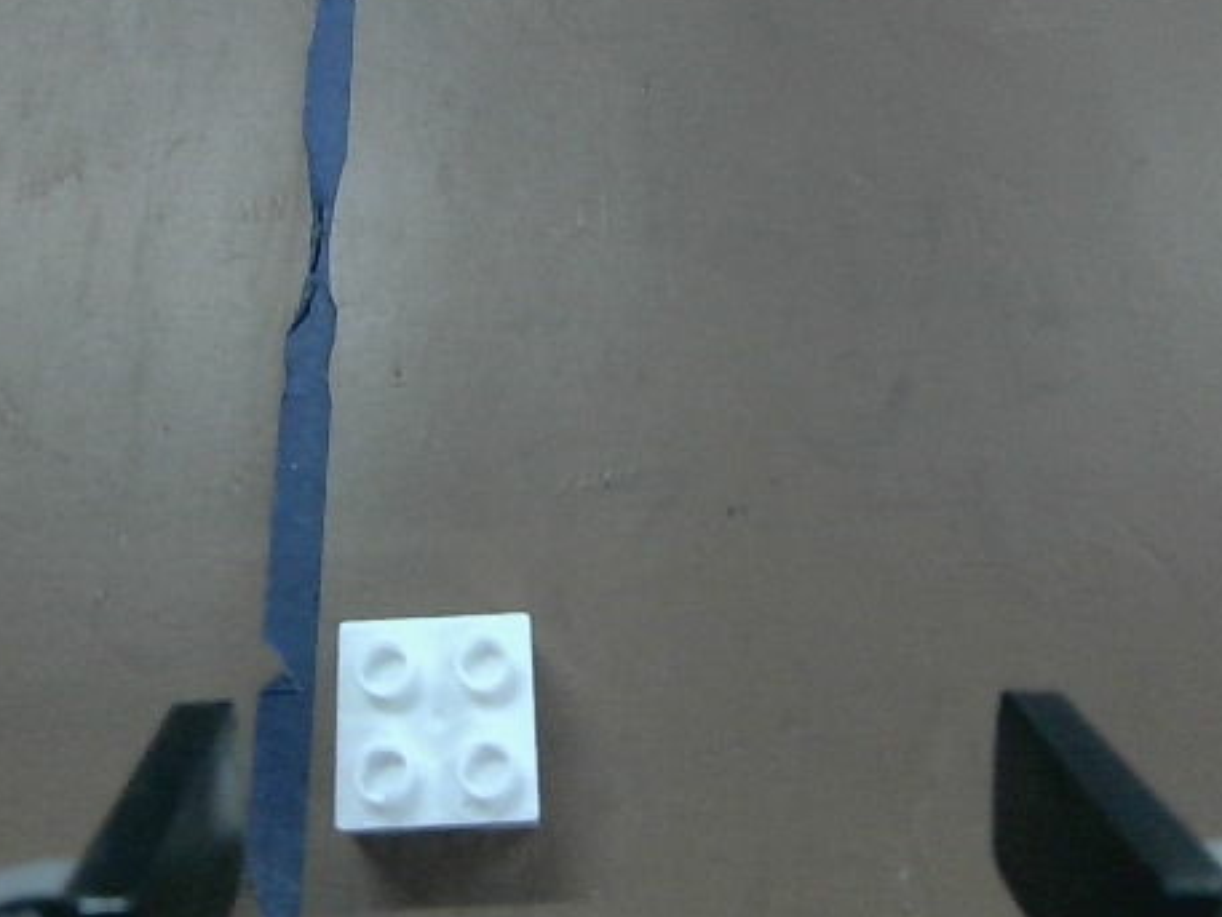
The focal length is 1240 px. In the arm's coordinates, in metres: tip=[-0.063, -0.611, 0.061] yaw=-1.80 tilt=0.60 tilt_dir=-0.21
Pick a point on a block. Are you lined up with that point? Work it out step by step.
Block: at (434, 693)
Going straight down, the gripper lands at: (596, 780)
Error right in the image ~ -0.026 m
Error up in the image ~ 0.011 m
Image right, in the arm's axes = (cos(yaw), sin(yaw)) = (cos(-1.80), sin(-1.80)) = (-0.227, -0.974)
Image up, in the arm's axes = (-sin(yaw), cos(yaw)) = (0.974, -0.227)
Move = error right * image right + error up * image up = -0.026 * (-0.227, -0.974) + 0.011 * (0.974, -0.227) = (0.017, 0.023) m
Goal = tip + move = (-0.063, -0.611) + (0.017, 0.023) = (-0.046, -0.588) m
Length of the move = sqrt(0.017**2 + 0.023**2) = 0.029 m
Lined up (within 0.02 m)? 0.029 >= 0.02, so no
